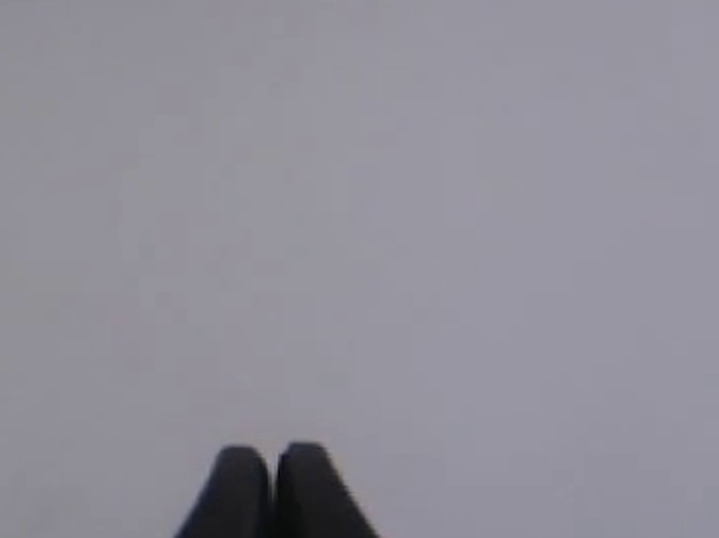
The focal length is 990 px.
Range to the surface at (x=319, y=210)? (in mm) 381
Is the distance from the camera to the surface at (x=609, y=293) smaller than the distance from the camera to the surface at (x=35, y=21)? yep
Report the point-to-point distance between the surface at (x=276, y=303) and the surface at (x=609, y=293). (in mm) 115
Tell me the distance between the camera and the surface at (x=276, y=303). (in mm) 360
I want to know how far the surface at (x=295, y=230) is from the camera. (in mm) 377
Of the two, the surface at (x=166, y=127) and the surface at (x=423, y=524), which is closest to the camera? surface at (x=423, y=524)
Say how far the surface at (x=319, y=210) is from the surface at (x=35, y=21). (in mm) 204
